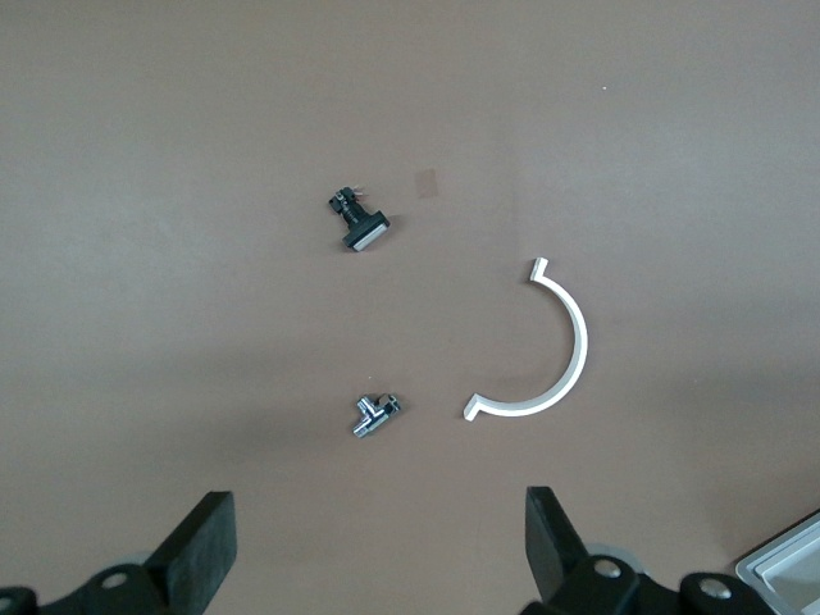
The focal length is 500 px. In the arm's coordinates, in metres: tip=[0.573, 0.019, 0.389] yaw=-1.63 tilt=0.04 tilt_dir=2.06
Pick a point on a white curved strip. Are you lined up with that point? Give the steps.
White curved strip: pixel (479, 404)
Where the gripper would land: (417, 329)
Error right in the picture: about 0.067 m
Error up in the picture: about -0.081 m
Picture right, in the arm's axes = (cos(yaw), sin(yaw)) = (cos(-1.63), sin(-1.63)) = (-0.059, -0.998)
Picture up, in the arm's axes = (-sin(yaw), cos(yaw)) = (0.998, -0.059)
Move = error right * picture right + error up * picture up = 0.067 * (-0.059, -0.998) + (-0.081) * (0.998, -0.059) = (-0.085, -0.062) m
Target = tip + move = (0.573, 0.019) + (-0.085, -0.062) = (0.488, -0.043) m
Length of the move = sqrt((-0.085)^2 + (-0.062)^2) = 0.105 m
Lined up (within 0.02 m)? 0.105 >= 0.02, so no
